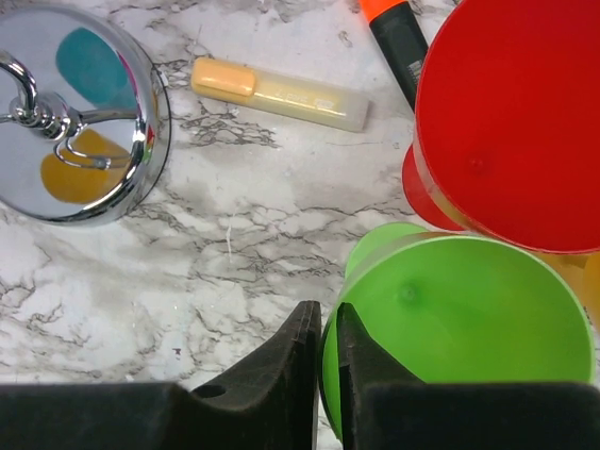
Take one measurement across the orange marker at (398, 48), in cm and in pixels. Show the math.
Real size ≈ 2.6 cm
Edge pixels: (384, 56), (423, 36)
Apparent size = √((423 - 384)² + (56 - 36)²) = 44 px
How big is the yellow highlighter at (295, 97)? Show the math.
Real size ≈ 11.5 cm
Edge pixels: (193, 73), (366, 114)
Apparent size = √((366 - 193)² + (114 - 73)²) = 178 px
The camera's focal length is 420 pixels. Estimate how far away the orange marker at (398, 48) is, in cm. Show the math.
Distance from the camera = focal length × real size / apparent size = 420 × 2.6 / 44 = 24.8 cm
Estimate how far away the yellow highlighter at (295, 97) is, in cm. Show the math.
Distance from the camera = focal length × real size / apparent size = 420 × 11.5 / 178 = 27.1 cm
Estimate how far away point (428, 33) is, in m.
0.269
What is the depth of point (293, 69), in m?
0.279
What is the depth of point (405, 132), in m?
0.279
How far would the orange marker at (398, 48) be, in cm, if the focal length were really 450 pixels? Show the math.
Distance from the camera = focal length × real size / apparent size = 450 × 2.6 / 44 = 26.6 cm
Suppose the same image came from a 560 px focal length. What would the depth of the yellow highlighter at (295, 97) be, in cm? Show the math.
Distance from the camera = focal length × real size / apparent size = 560 × 11.5 / 178 = 36.2 cm
